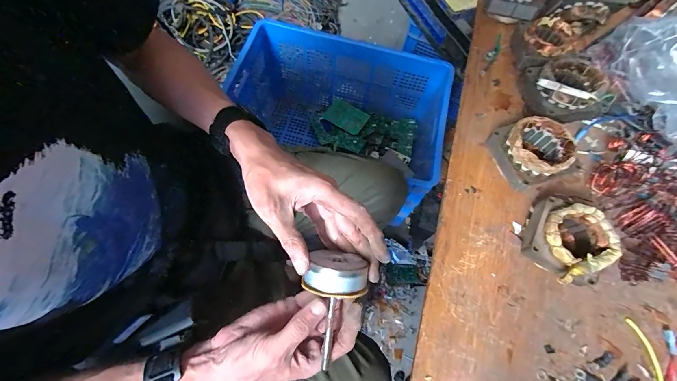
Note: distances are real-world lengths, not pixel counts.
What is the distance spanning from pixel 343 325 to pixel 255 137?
21.0 cm

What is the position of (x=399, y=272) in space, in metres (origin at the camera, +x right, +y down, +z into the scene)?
(0.208, 0.281, 1.029)

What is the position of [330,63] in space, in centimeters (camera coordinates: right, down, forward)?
(-2.8, -42.2, 100.0)

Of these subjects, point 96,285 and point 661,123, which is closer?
point 96,285

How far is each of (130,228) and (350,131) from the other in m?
0.88

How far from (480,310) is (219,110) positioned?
1.180ft

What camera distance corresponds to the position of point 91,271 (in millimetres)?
276

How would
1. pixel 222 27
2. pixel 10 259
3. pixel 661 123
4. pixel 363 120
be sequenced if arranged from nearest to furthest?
pixel 10 259 → pixel 661 123 → pixel 363 120 → pixel 222 27

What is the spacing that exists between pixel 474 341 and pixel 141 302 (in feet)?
1.36

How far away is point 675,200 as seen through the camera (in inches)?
14.46

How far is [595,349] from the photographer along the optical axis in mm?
317

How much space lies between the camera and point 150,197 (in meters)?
0.34

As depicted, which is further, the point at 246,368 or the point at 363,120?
the point at 363,120

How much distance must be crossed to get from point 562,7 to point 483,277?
1.298 ft

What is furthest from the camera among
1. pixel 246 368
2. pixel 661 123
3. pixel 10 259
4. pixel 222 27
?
pixel 222 27

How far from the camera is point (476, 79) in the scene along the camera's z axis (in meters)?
0.45

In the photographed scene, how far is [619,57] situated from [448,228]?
33.6cm

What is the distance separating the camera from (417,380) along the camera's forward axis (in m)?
0.31

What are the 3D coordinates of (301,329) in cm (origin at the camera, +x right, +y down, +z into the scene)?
(-3.3, 12.4, 27.1)

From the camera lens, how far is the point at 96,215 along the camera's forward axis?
264mm

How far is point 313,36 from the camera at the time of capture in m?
0.93

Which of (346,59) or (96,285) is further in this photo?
(346,59)

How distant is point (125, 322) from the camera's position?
1.287 ft
